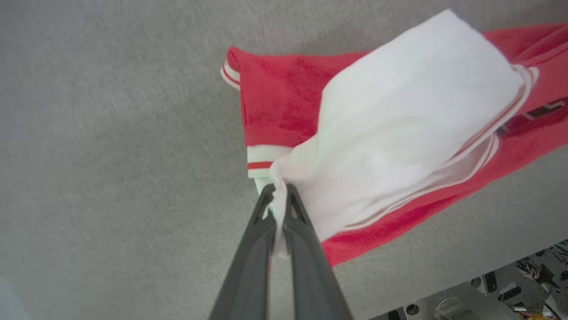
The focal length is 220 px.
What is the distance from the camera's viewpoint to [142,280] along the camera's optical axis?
0.208m

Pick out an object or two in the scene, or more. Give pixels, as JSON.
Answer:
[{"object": "white sleeve", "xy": [399, 124]}]

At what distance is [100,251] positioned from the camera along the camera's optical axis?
20.7 centimetres

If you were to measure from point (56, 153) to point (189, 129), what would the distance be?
14.1cm

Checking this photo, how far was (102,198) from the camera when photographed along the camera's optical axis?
0.200 m

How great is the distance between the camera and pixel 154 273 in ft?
0.678

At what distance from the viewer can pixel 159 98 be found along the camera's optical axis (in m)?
0.187

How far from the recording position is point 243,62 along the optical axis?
6.72 inches

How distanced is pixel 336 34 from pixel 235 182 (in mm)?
151

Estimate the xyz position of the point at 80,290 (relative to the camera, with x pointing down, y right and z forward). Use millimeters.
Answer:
(149, -211, 215)

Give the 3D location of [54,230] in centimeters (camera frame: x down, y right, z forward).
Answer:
(8.3, -23.1, 21.0)

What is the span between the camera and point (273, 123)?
172 mm

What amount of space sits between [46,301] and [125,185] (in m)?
0.187

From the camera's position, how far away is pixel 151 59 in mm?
185

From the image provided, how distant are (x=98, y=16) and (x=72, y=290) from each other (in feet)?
0.930
